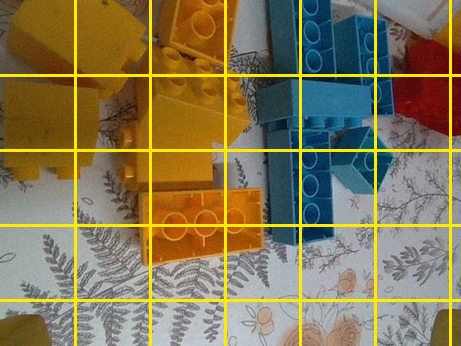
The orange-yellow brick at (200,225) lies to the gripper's left.
